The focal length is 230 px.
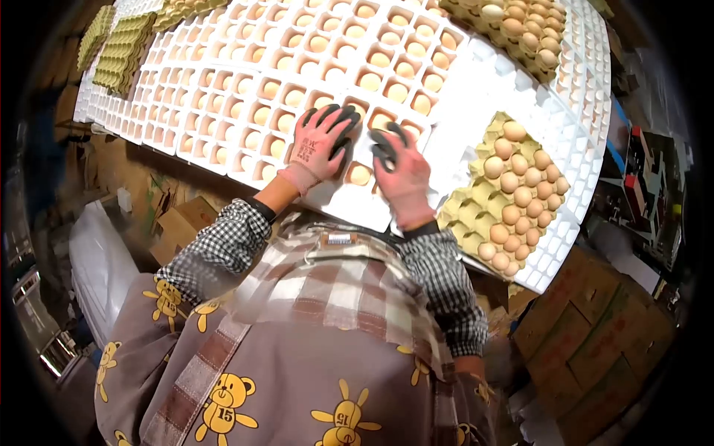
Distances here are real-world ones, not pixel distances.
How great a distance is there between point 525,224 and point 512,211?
0.184 ft

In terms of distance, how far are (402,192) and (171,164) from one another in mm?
2452

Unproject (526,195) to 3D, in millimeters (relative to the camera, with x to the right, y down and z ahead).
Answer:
(354, -56, 362)

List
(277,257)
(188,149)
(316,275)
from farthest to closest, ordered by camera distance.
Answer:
(188,149) → (277,257) → (316,275)

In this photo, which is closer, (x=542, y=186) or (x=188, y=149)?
(x=542, y=186)

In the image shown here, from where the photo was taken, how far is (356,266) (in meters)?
0.240

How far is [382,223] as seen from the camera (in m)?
0.451

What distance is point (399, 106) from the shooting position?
1.249ft

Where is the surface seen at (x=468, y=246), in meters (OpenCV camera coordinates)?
(0.246, 0.049, 0.438)

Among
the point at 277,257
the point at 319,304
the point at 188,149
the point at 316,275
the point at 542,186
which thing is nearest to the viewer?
the point at 319,304

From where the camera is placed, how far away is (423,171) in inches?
12.72

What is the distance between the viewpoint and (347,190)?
436 millimetres

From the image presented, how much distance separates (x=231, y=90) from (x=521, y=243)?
0.724m

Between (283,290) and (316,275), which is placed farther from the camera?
(316,275)

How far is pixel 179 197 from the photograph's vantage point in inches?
50.19

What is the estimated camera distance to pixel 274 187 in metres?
0.350

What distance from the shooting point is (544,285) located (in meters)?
0.477

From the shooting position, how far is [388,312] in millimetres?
190

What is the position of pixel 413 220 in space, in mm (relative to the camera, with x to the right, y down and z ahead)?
(91, -4, 330)

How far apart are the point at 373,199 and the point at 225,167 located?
1.072ft

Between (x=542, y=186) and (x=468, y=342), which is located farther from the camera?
(x=542, y=186)

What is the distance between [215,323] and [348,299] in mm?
114

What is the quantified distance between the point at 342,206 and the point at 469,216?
0.255 m
